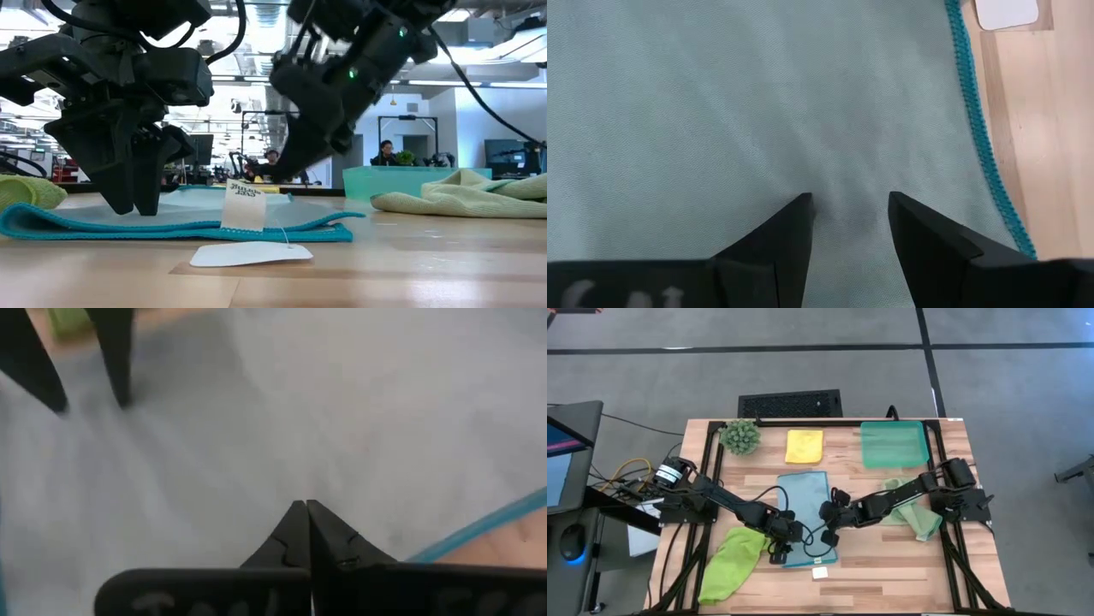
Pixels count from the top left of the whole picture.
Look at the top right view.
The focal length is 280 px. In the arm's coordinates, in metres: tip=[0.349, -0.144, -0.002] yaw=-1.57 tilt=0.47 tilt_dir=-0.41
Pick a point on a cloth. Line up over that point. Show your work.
Cloth: at (845, 205)
Going straight down, the gripper lands at: (846, 205)
Gap right in the image ~ 0.000 m
Gap up in the image ~ 0.000 m
Image right, in the arm's axes = (cos(yaw), sin(yaw)) = (cos(-1.57), sin(-1.57)) = (0.001, -1.000)
Image up, in the arm's axes = (-sin(yaw), cos(yaw)) = (1.000, 0.001)
Move = gap right * image right + gap up * image up = 0.000 * (0.001, -1.000) + 0.000 * (1.000, 0.001) = (0.000, 0.000) m
Target = tip + move = (0.349, -0.144) + (0.000, 0.000) = (0.349, -0.144) m
Distance to move = sqrt(0.000**2 + 0.000**2) = 0.000 m
Already lined up (within 0.02 m)? 0.000 < 0.02, so yes
